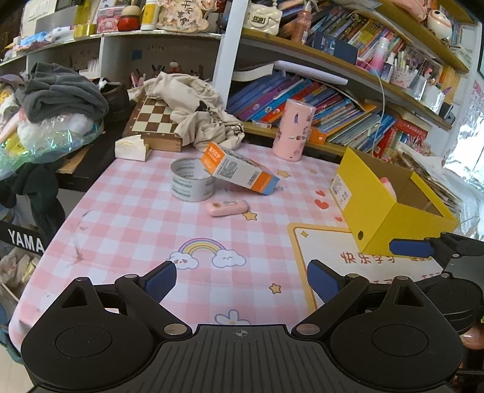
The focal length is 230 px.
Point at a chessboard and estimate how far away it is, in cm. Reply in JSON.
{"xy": [151, 118], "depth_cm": 47.8}
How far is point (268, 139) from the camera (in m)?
0.687
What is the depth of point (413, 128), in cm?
68.7
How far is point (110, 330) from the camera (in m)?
0.053
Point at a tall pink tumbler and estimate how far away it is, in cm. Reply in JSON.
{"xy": [293, 129], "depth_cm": 54.8}
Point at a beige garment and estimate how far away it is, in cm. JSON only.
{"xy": [199, 111], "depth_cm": 48.3}
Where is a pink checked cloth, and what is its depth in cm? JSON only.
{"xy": [145, 229], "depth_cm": 30.1}
